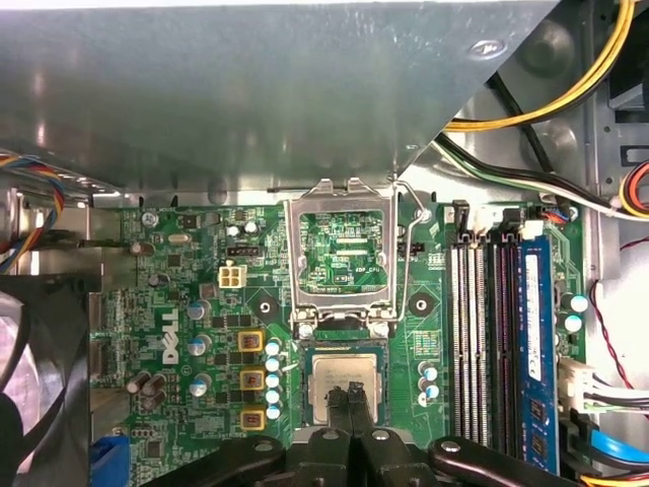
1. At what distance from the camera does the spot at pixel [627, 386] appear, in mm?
About 182 mm.
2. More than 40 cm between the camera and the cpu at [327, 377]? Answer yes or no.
No.
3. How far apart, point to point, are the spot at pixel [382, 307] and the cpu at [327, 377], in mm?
That's roughly 42 mm.
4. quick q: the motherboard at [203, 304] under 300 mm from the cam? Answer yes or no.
Yes.
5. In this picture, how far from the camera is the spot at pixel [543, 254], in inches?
6.6 in from the camera.
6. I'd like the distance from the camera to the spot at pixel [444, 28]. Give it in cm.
It's about 6.2 cm away.
